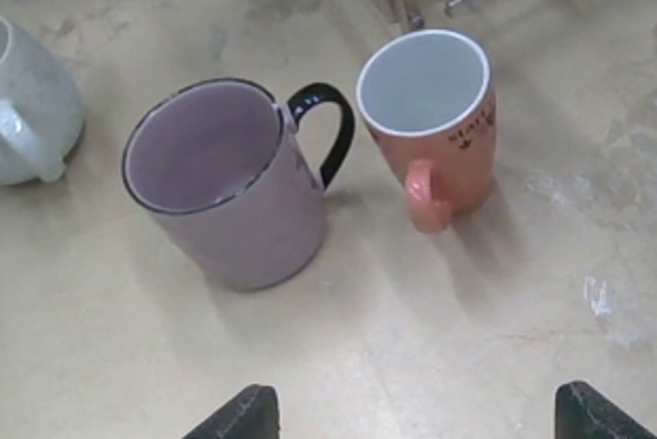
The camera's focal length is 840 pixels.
Taking x as the pixel column, increasing rightward, which object would argmax over x return: the handle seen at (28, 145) or the cup?
the cup
For an arm entering from the left edge of the camera's view, which of the purple mug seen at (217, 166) or the cup is first in line?
the purple mug
If you slide a card upward over the picture from the bottom, which of the purple mug or the cup disappears sooner?
the purple mug
True or false: from the camera, it is false that the purple mug is right of the handle?
false
